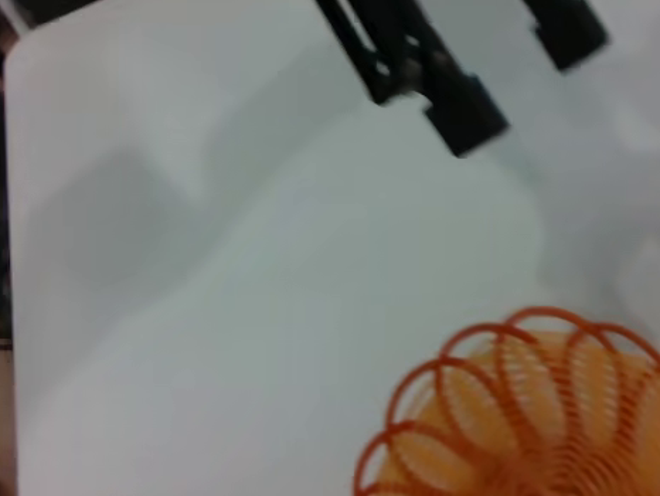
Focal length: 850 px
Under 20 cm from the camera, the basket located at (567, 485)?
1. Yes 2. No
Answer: 2
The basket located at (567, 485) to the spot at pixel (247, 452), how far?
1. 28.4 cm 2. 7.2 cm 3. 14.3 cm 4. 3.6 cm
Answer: 3
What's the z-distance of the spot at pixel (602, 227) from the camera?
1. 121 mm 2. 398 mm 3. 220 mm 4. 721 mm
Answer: 2
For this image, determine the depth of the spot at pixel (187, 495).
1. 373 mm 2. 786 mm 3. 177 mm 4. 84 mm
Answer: 1
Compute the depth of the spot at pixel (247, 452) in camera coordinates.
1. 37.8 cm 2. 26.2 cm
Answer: 1
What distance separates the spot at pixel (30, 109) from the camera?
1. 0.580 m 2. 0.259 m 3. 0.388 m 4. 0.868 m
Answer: 1
